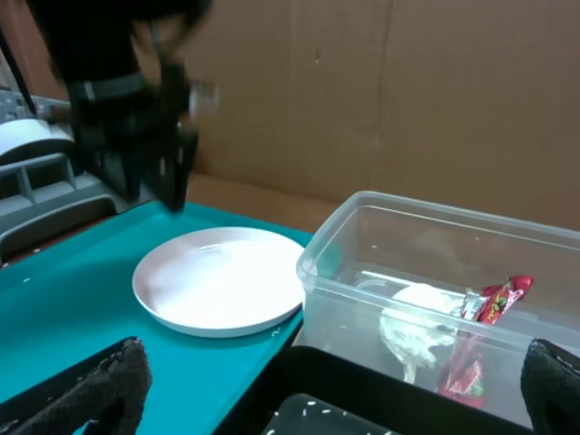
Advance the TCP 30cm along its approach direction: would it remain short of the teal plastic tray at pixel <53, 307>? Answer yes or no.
no

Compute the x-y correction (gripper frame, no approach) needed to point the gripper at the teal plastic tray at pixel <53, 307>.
left: 271mm, down: 164mm

